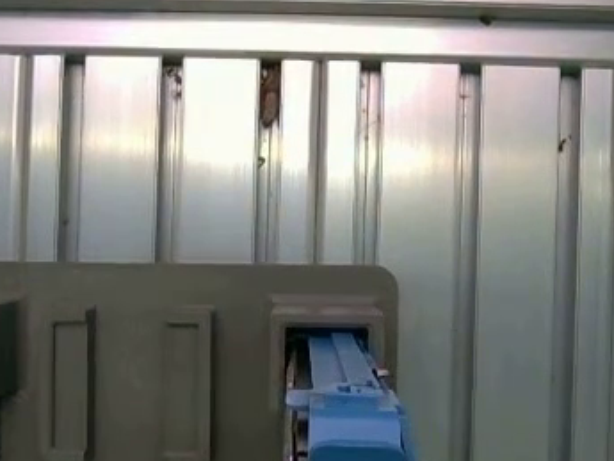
Input: Give me the depth of point <358, 77>.
Output: Around 28.5cm.
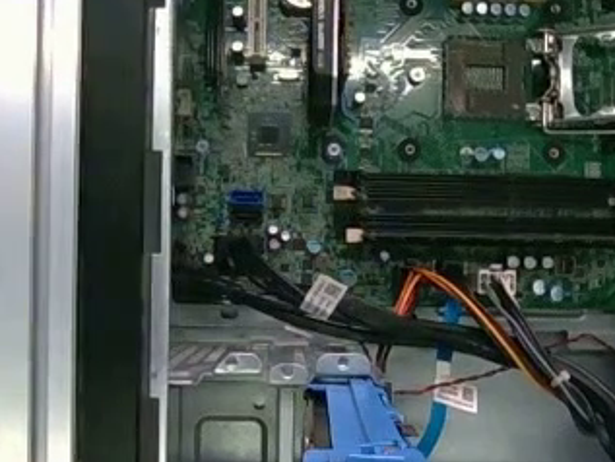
Input: Give me the depth of point <208, 98>.
Output: Around 39.5cm.
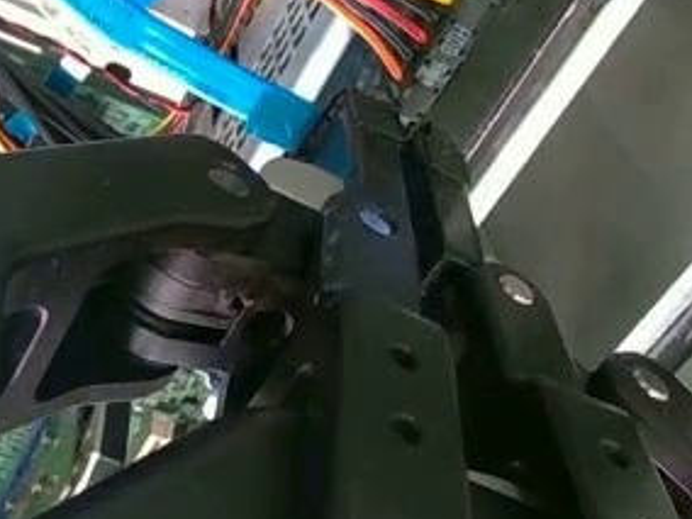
Input: Give me the depth of point <349, 512>.
Output: Around 7.1cm.
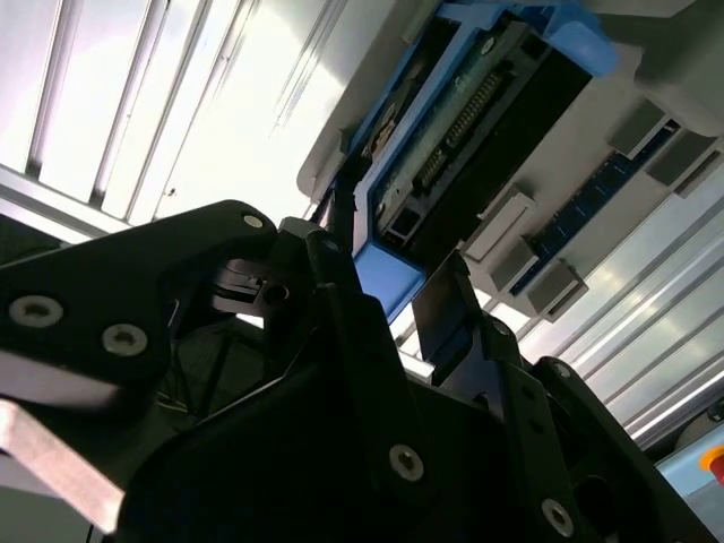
Input: Give me the depth of point <238, 233>.
Output: Around 9.9cm.
